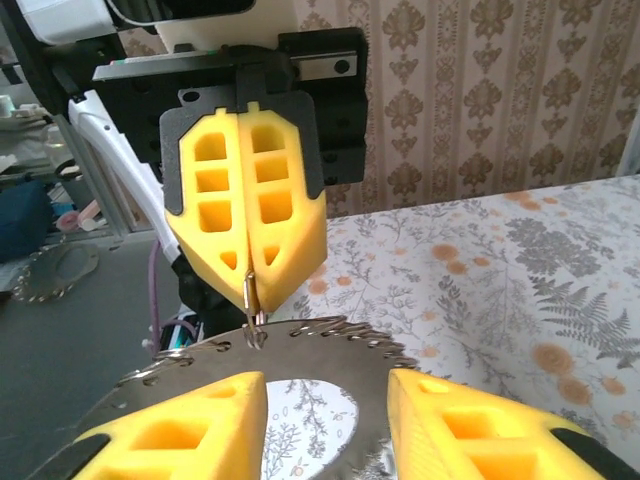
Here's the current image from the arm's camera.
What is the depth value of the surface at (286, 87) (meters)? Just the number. 0.134
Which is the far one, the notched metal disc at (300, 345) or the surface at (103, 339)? surface at (103, 339)
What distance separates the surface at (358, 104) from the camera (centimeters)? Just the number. 16.4
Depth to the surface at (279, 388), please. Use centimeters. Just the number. 43.8
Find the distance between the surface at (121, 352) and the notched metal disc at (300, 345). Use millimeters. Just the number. 477
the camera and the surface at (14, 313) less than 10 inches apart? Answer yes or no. no
